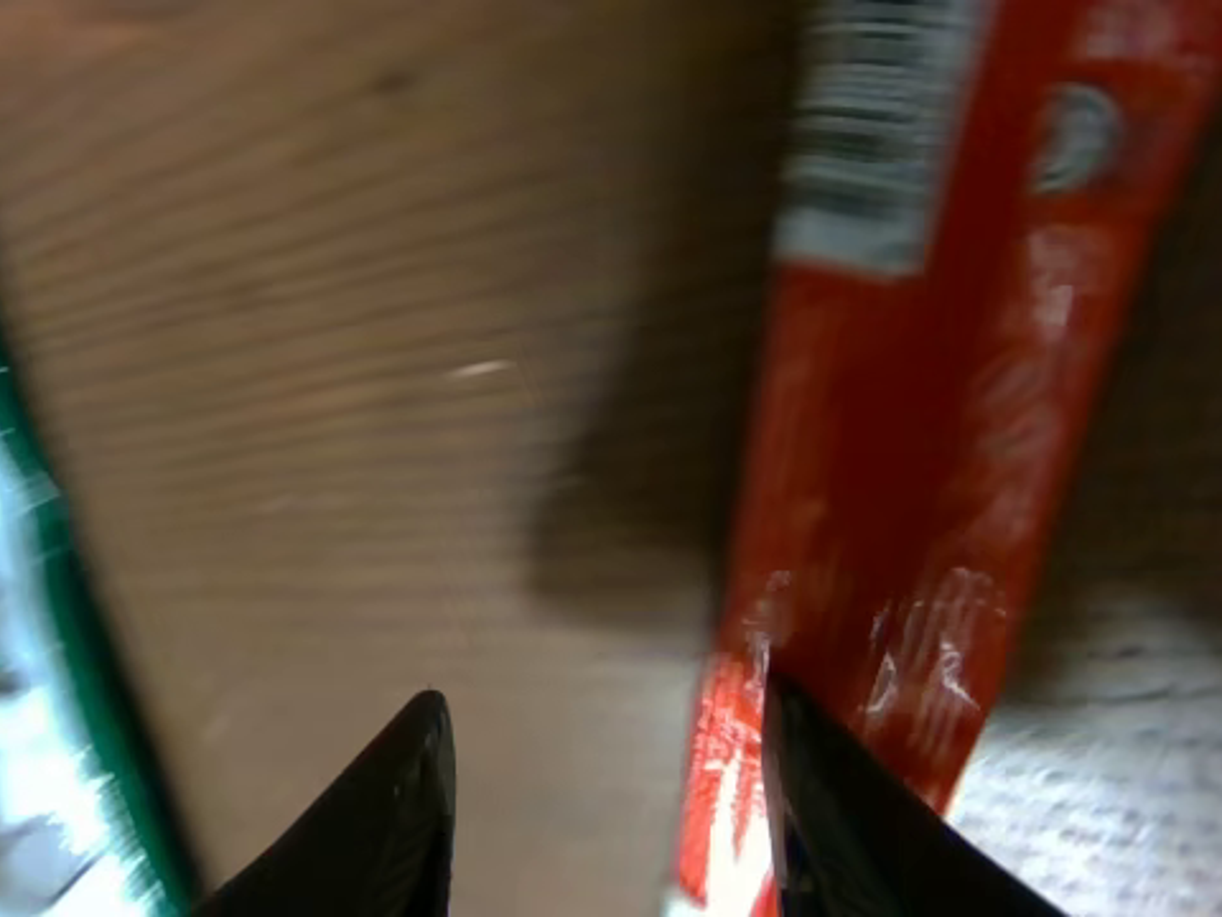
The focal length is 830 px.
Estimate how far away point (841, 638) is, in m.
0.09
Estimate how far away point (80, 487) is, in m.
0.14
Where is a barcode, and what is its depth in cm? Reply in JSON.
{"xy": [889, 47], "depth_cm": 7.1}
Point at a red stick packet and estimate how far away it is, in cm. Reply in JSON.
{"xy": [1001, 115], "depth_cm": 6.8}
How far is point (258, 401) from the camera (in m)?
0.12
